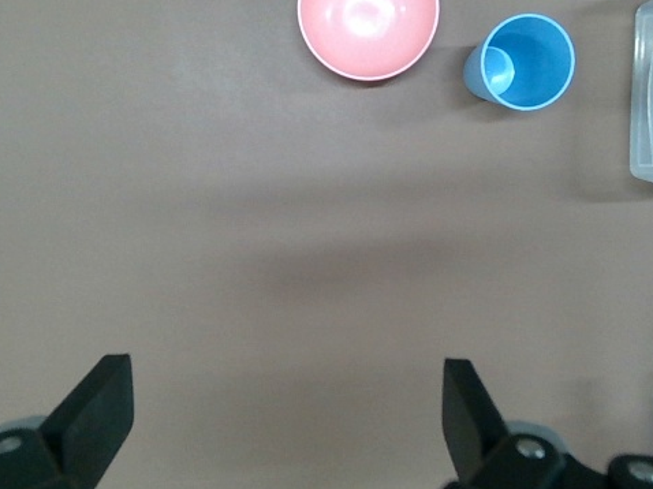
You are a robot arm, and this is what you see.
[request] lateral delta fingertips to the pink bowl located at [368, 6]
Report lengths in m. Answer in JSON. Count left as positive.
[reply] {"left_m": -0.056}
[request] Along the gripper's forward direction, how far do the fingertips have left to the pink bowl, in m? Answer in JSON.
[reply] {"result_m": 0.400}
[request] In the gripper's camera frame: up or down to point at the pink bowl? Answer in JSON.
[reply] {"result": "up"}
